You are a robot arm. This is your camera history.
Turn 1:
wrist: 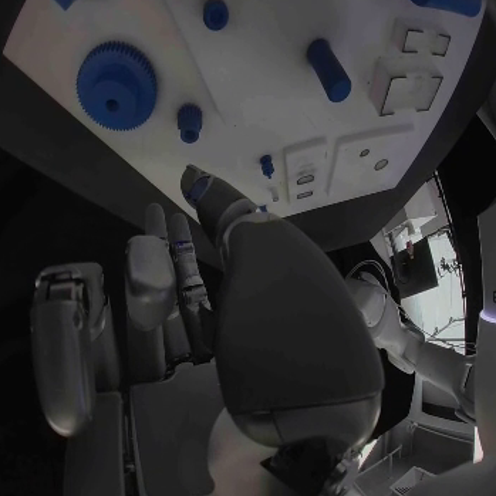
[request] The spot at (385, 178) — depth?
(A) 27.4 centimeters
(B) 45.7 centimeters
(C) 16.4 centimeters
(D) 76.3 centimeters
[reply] (A) 27.4 centimeters
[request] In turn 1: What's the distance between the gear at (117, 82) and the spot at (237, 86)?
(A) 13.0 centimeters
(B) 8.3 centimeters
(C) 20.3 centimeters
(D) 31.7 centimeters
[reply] (B) 8.3 centimeters
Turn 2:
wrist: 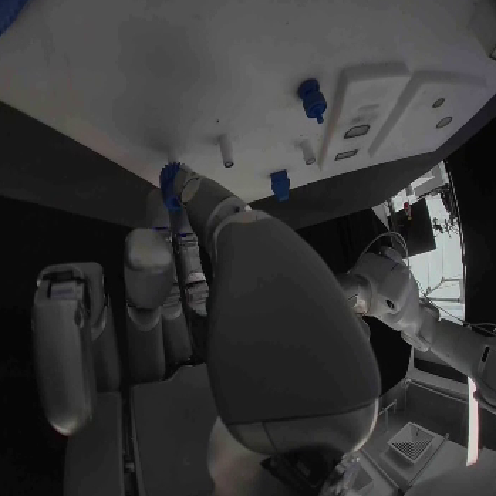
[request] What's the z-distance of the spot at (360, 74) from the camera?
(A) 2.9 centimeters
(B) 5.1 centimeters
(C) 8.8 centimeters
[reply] (C) 8.8 centimeters
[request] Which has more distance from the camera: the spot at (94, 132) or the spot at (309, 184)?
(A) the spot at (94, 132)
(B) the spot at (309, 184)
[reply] (B) the spot at (309, 184)
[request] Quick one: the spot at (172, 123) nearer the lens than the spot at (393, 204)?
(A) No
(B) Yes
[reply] (B) Yes
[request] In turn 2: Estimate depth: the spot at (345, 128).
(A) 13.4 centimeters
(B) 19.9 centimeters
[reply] (A) 13.4 centimeters
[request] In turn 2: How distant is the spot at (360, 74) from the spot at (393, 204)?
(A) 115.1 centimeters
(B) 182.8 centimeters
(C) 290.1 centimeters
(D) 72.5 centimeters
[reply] (B) 182.8 centimeters
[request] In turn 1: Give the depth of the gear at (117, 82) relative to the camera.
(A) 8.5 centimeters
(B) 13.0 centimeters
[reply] (A) 8.5 centimeters
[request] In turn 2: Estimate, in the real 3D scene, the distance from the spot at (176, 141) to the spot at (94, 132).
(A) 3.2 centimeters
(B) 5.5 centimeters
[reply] (B) 5.5 centimeters
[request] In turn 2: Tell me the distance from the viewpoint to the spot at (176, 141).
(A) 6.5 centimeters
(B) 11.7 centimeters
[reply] (B) 11.7 centimeters
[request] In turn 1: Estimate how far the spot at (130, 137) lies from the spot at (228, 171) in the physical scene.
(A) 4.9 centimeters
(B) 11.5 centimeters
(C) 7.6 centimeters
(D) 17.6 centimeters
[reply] (B) 11.5 centimeters
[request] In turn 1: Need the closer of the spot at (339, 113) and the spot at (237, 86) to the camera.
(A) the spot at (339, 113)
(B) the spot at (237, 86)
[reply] (B) the spot at (237, 86)
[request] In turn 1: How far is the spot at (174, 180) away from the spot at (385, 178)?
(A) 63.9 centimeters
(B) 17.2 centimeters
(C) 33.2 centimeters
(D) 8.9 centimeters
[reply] (C) 33.2 centimeters
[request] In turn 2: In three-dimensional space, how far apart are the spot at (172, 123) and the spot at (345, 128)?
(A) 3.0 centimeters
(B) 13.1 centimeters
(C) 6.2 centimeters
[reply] (B) 13.1 centimeters
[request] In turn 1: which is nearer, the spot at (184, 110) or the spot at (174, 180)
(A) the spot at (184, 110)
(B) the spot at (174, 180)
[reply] (A) the spot at (184, 110)
